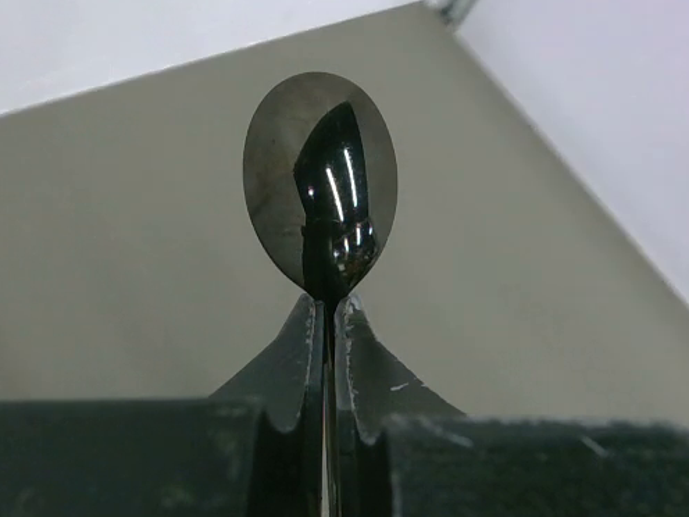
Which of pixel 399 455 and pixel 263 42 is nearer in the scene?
pixel 399 455

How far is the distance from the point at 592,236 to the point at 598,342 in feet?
0.38

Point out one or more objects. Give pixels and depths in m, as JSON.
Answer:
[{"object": "black spoon", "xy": [320, 181], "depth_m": 0.125}]

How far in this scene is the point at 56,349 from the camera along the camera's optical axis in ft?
1.11

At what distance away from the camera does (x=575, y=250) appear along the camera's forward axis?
0.54 metres

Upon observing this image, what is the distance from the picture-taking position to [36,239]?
361 mm

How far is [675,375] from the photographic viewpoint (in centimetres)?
51.0

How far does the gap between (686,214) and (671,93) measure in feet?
0.42

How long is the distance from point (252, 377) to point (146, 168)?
1.184 ft

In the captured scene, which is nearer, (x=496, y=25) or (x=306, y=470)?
(x=306, y=470)

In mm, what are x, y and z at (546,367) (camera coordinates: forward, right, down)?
(463, 169, 91)

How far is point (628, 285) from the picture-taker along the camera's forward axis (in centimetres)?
54.1

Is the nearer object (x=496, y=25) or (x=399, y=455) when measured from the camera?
(x=399, y=455)

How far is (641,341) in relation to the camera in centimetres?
51.4

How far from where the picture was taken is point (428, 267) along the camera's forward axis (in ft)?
1.53

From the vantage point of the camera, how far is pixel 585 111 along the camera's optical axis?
61.2 centimetres

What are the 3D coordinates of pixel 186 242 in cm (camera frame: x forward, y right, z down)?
(39.9, -11.7, -1.2)

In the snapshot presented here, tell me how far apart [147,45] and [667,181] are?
528 mm
